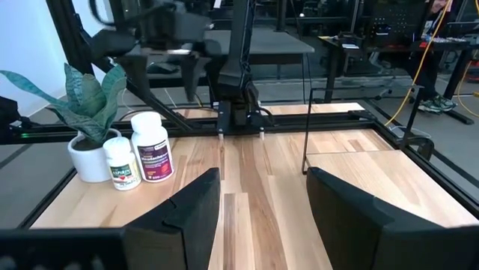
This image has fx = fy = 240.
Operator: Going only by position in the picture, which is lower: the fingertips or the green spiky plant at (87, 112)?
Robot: The fingertips.
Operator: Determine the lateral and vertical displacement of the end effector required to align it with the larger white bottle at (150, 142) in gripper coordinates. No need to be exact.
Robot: 18 cm left and 11 cm down.
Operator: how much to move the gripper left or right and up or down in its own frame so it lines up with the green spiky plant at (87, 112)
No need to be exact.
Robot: 30 cm left and 6 cm down.
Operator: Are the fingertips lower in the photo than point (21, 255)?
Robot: No.
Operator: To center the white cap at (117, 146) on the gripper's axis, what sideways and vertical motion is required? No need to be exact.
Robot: 24 cm left and 11 cm down.
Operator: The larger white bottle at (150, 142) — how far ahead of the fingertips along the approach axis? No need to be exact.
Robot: Roughly 31 cm.
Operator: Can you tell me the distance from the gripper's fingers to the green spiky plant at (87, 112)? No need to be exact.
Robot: Roughly 45 cm.
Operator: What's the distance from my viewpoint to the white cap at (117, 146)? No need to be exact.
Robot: Roughly 43 cm.
